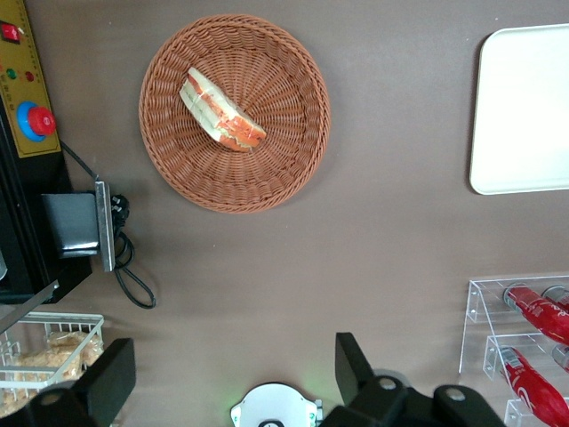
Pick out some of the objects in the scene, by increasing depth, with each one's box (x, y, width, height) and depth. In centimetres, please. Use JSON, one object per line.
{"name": "wrapped sandwich", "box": [180, 68, 86, 84], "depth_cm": 49.5}
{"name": "black and yellow machine", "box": [0, 0, 91, 303], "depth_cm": 50.1}
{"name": "red soda bottle", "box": [501, 347, 68, 80], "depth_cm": 51.9}
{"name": "round wicker basket", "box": [139, 14, 191, 199], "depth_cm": 54.5}
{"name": "white wire basket", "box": [0, 312, 104, 104], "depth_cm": 55.6}
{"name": "red soda bottle", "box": [503, 284, 66, 61], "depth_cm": 56.8}
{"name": "white tray", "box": [470, 24, 99, 170], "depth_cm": 58.6}
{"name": "bread in plastic bag", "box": [12, 346, 70, 36], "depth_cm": 62.3}
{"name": "bread in plastic bag", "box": [47, 331, 56, 35], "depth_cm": 64.8}
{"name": "clear acrylic rack", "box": [459, 276, 110, 151], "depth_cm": 68.6}

